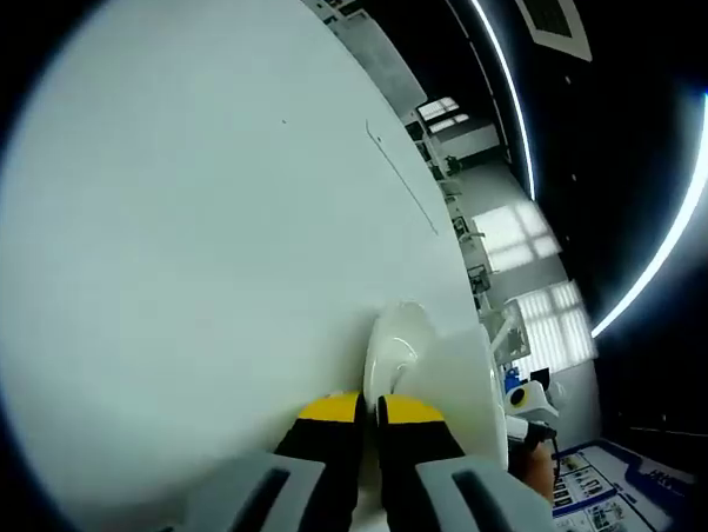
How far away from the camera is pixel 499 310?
67.49 inches

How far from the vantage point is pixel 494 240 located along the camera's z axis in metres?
4.80

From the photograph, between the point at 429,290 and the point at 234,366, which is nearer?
the point at 234,366

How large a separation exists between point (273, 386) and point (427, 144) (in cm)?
448.8

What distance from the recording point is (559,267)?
370.4 cm

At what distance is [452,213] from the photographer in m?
4.18

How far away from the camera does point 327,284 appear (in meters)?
0.14

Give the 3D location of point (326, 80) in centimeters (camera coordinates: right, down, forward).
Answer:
(-4.2, -26.5, 28.0)

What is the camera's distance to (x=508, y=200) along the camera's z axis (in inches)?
192.41

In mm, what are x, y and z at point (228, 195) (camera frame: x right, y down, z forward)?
(-57, -32, 100)

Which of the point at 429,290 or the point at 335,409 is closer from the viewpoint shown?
the point at 335,409

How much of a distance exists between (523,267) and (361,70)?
4.98 meters

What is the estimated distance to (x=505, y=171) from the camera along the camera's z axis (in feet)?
16.92

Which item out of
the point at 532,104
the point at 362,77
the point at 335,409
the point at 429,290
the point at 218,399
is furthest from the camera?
the point at 532,104

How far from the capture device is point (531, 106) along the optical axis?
96.42 inches

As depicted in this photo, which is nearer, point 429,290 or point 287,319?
point 287,319

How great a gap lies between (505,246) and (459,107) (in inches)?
134.11

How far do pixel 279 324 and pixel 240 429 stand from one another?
48mm

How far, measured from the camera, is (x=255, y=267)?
102mm

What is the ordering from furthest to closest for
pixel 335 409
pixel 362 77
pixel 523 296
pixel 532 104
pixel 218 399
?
pixel 523 296, pixel 532 104, pixel 362 77, pixel 335 409, pixel 218 399

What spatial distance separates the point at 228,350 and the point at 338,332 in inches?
2.67

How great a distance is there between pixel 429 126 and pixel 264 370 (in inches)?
253.22

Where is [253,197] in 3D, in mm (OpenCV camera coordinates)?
(-50, -35, 113)
